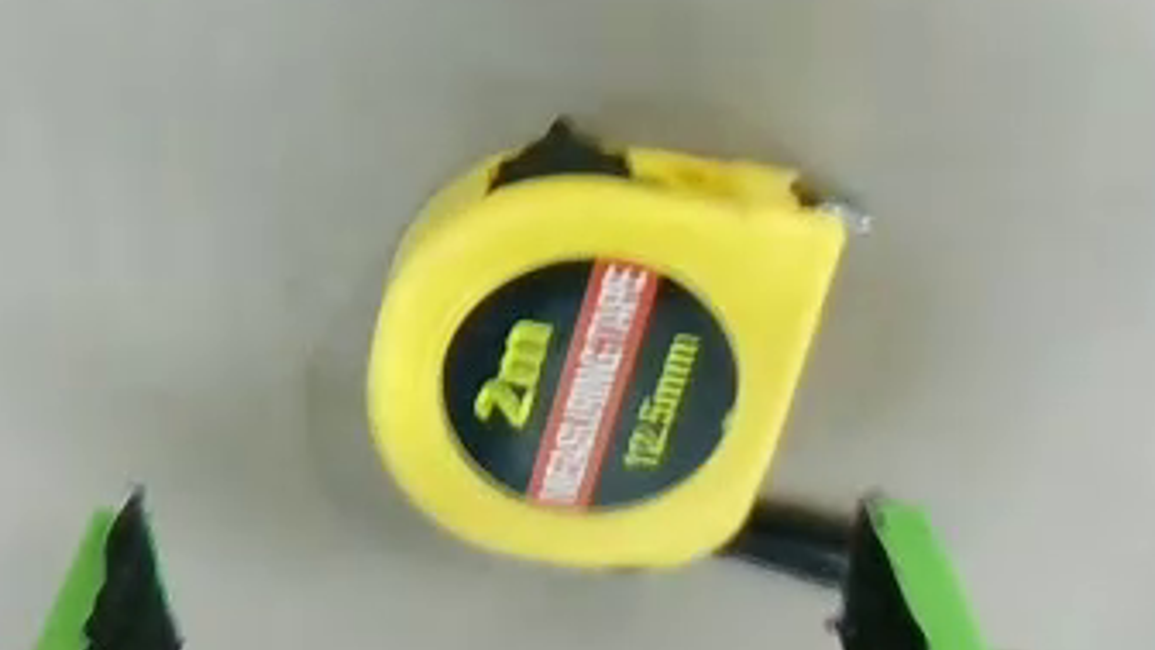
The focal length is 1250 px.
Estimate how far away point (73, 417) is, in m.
0.189
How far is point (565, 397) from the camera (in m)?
0.160
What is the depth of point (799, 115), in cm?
16.8
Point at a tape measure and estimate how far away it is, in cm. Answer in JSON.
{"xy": [596, 366], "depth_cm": 15.8}
